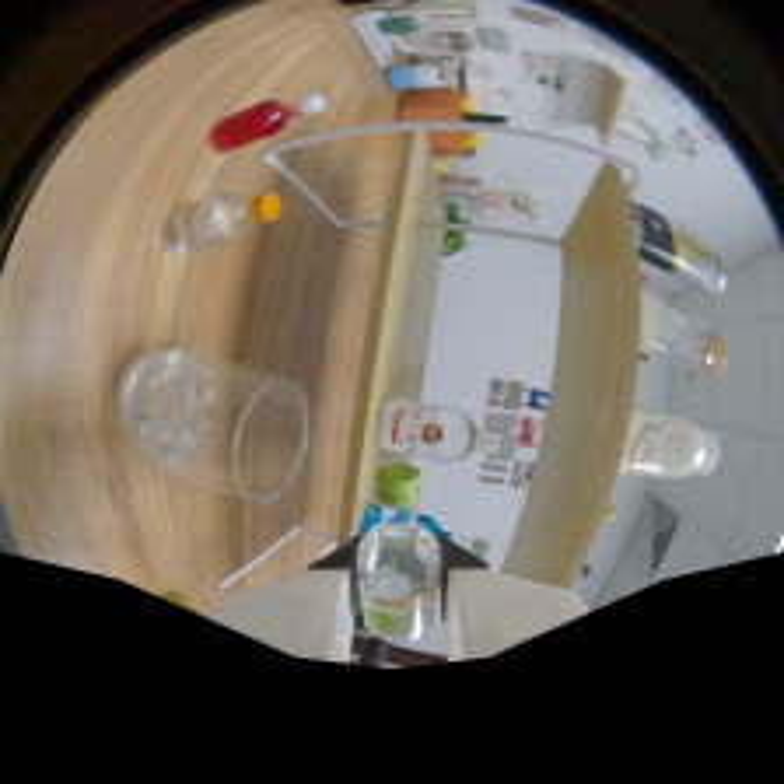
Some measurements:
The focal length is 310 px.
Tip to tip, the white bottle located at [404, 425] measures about 6.3 centimetres.
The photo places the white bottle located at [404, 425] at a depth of 20.3 centimetres.
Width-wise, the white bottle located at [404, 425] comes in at 3.3 centimetres.
